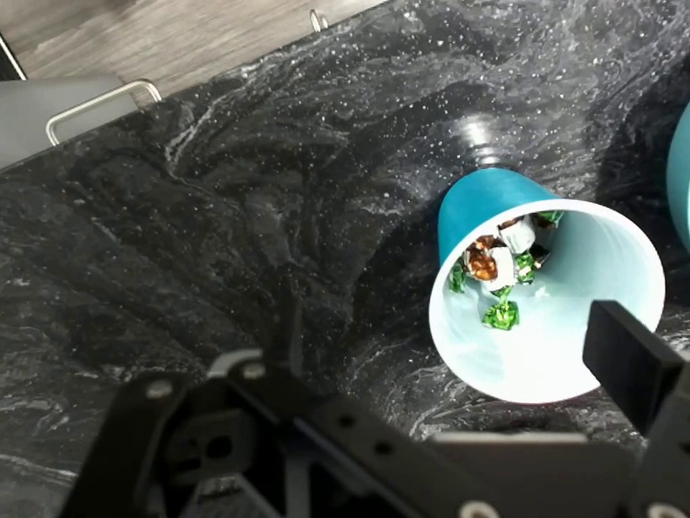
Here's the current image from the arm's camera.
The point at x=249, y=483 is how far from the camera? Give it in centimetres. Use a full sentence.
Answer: From where the picture was taken, the point at x=249, y=483 is about 11.3cm away.
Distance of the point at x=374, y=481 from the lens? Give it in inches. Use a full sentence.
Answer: Measured from the camera, the point at x=374, y=481 is 3.1in away.
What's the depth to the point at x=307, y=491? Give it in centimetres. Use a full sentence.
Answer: Relative to the camera, the point at x=307, y=491 sits at a depth of 9.9cm.
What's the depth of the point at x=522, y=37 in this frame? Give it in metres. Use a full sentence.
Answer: From where the picture was taken, the point at x=522, y=37 is about 0.285m away.
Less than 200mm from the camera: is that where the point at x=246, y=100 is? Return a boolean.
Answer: false
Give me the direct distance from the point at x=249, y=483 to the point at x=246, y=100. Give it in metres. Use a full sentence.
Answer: A straight line from the point at x=249, y=483 to the point at x=246, y=100 would be 0.240m long.
